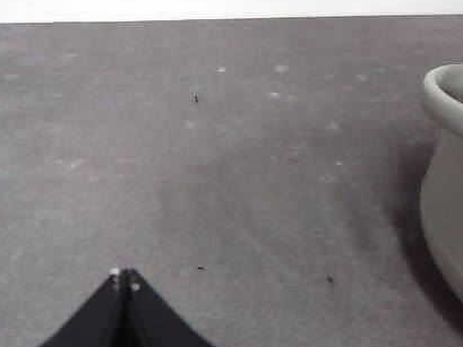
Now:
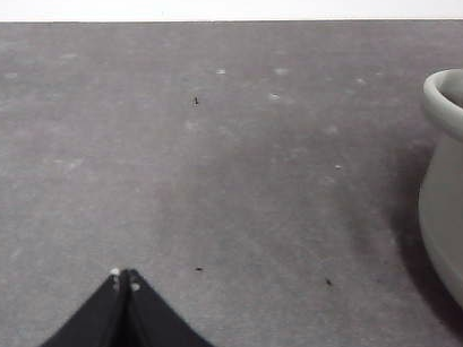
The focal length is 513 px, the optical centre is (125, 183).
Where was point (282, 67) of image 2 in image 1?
[282, 64]
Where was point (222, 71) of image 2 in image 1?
[222, 70]
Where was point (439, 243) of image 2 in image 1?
[441, 240]
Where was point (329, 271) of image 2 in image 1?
[331, 269]
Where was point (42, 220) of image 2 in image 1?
[42, 221]
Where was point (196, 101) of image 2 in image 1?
[196, 99]
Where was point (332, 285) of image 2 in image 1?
[333, 283]
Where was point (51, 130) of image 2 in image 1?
[51, 130]
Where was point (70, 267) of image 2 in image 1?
[71, 267]
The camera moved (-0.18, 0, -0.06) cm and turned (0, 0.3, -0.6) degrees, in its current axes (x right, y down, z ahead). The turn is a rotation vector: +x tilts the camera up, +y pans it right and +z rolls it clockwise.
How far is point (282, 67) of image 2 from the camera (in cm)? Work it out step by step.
In image 1: (282, 64)
Lens distortion: small
Without the rotation = (282, 64) rotated by (0, -0.3, 0.6) degrees = (280, 66)
Disparity in x = 280 - 282 = -2 px, too small to triangulate
Depth by eye ~ 57.9 cm
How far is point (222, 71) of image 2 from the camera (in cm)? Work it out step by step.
In image 1: (222, 70)
Lens distortion: small
Without the rotation = (222, 70) rotated by (0, -0.3, 0.6) degrees = (220, 71)
Disparity in x = 220 - 222 = -2 px, too small to triangulate
Depth by eye ~ 57.5 cm
